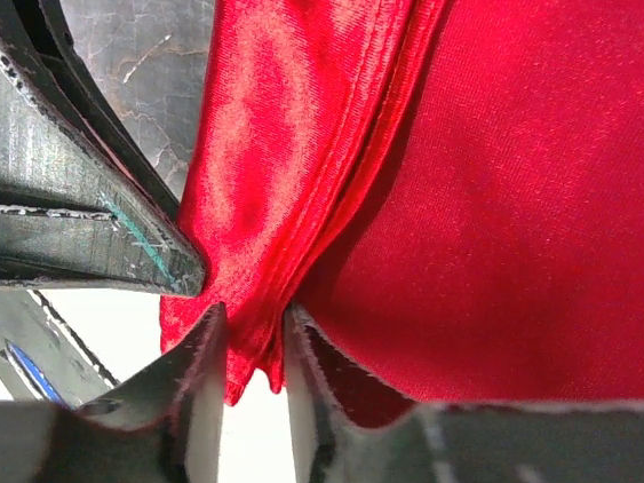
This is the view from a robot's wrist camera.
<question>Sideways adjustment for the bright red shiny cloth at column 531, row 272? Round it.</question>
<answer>The left-right offset of the bright red shiny cloth at column 531, row 272 with respect to the end effector is 6 centimeters right.</answer>
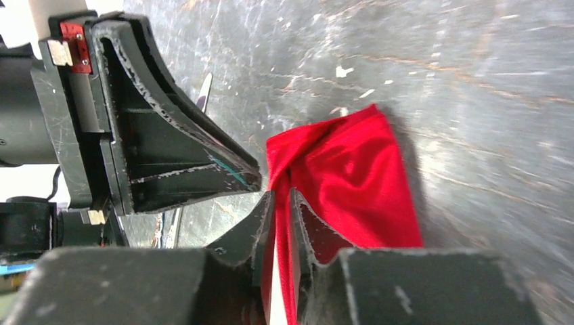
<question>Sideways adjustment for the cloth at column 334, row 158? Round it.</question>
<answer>The left-right offset of the cloth at column 334, row 158 with respect to the end effector is 3 centimeters right.</answer>
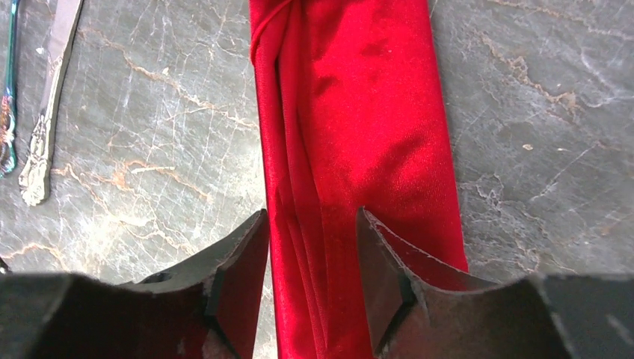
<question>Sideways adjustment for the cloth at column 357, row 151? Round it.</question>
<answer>The left-right offset of the cloth at column 357, row 151 with respect to the end effector is 2 centimeters right.</answer>
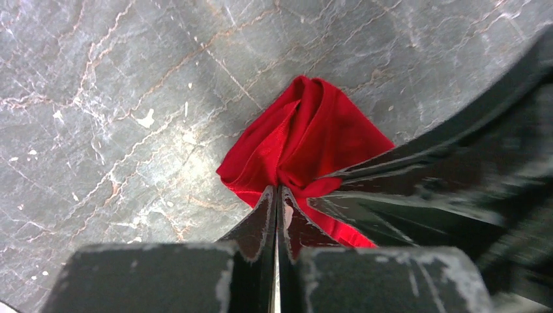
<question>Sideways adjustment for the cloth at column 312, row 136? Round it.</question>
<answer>The left-right offset of the cloth at column 312, row 136 with respect to the end effector is 2 centimeters right.</answer>
